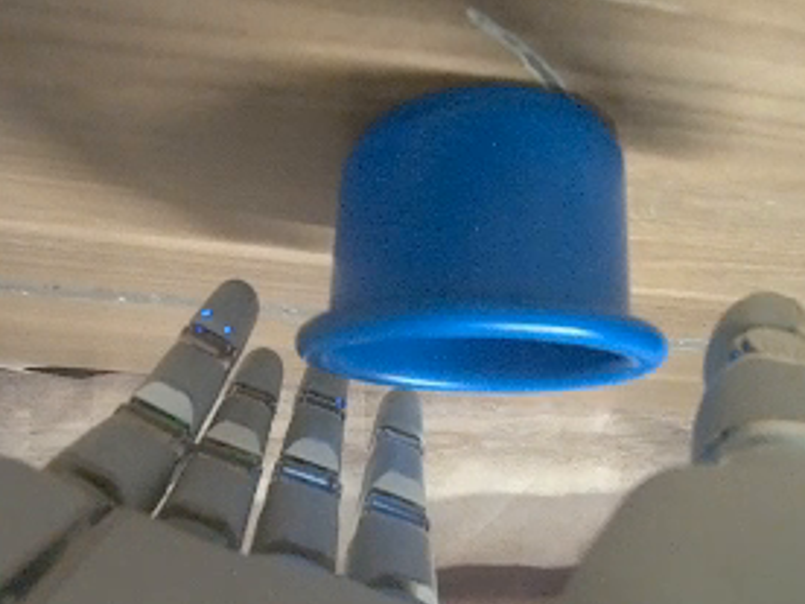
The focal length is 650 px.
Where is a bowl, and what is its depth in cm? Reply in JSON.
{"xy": [482, 237], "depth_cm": 11.1}
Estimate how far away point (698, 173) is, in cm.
15.7
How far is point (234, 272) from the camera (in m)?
0.254
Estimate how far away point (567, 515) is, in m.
0.591
